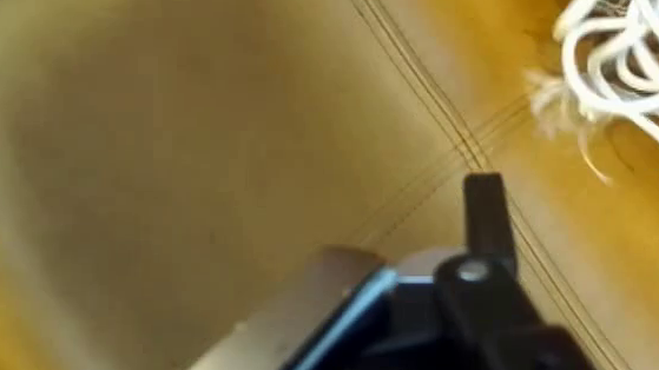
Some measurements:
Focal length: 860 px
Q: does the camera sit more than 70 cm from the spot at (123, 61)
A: no
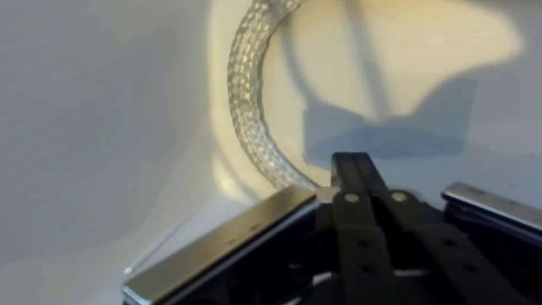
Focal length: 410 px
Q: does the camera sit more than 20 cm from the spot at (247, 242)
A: no
